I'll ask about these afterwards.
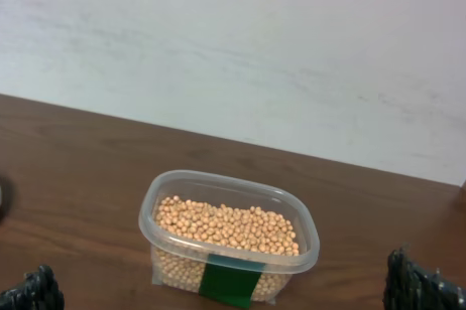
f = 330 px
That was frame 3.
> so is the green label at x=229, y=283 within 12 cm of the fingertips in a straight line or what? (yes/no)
no
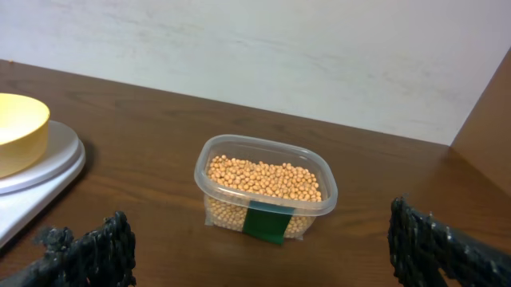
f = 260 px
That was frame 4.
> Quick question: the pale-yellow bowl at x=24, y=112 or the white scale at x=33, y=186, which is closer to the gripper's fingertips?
the white scale
